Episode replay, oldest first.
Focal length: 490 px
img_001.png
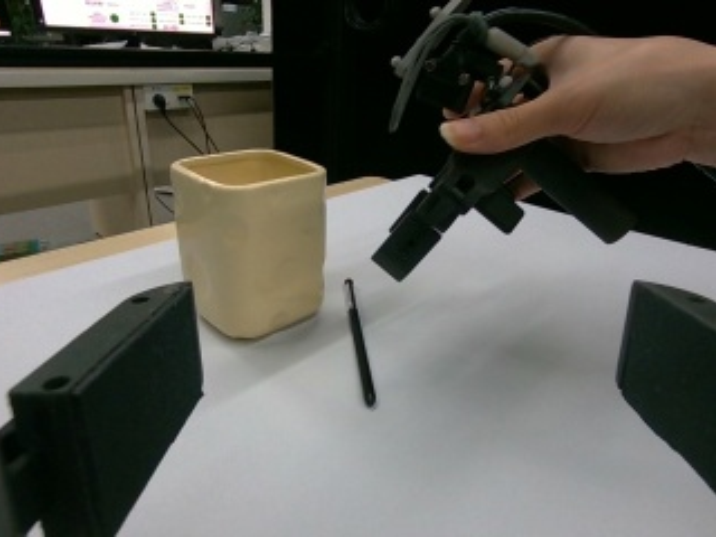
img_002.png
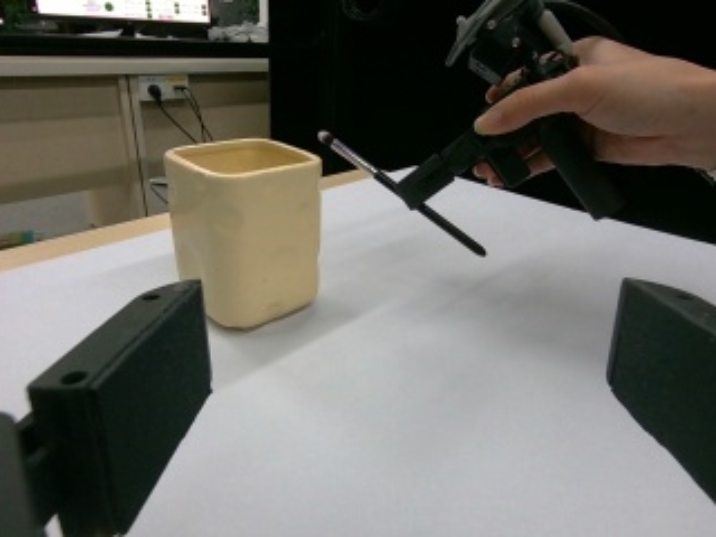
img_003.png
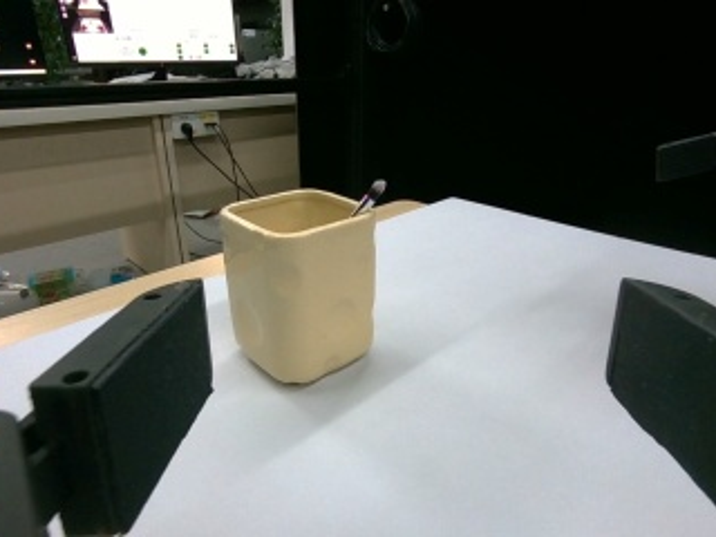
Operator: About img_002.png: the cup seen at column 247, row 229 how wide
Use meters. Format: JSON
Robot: {"estimate_m": 0.097}
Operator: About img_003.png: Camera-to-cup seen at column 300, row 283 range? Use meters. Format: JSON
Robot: {"estimate_m": 0.286}
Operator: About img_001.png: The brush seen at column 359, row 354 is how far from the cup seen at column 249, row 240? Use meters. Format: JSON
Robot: {"estimate_m": 0.102}
